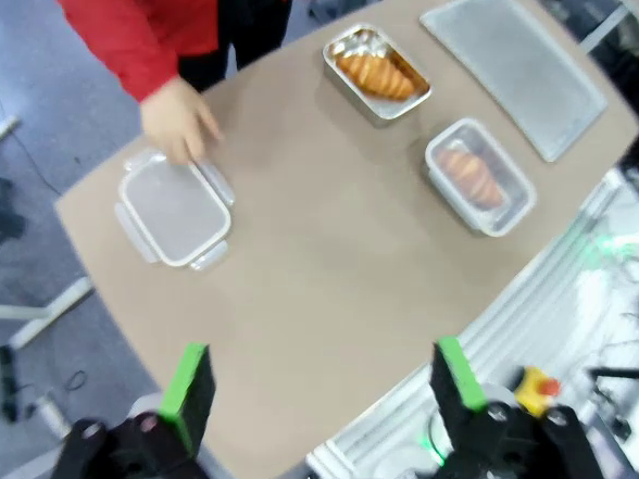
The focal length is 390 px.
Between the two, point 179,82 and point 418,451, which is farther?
point 418,451

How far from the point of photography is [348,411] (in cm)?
57.3

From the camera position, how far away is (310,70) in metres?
0.68

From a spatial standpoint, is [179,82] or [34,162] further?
[34,162]

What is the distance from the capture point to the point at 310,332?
59.2 centimetres

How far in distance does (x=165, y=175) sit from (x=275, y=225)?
0.20 meters

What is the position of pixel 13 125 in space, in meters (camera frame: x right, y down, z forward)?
(-1.560, -0.582, 1.518)

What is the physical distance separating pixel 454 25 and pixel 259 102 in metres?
0.47

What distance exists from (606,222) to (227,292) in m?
0.91

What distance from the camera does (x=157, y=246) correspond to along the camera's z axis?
59.2cm

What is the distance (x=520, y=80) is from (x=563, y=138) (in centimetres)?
15.5

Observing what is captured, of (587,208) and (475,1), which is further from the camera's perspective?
(587,208)

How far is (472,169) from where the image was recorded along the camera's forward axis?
62.2 cm

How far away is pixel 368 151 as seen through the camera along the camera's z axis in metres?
0.66

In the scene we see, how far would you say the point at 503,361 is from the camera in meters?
0.75

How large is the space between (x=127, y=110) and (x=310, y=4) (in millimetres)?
1039

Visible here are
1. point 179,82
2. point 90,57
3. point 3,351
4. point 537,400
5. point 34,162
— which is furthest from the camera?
point 90,57

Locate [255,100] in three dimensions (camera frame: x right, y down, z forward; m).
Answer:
(-0.112, -0.245, 0.660)

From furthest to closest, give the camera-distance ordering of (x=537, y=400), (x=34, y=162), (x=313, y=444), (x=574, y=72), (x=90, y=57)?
(x=90, y=57), (x=34, y=162), (x=574, y=72), (x=537, y=400), (x=313, y=444)

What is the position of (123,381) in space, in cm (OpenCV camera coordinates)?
(-78.3, 56.7, 137.0)

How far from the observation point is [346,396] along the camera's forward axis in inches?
22.74

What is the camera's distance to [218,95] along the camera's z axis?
656 millimetres

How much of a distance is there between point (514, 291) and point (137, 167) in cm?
78.7
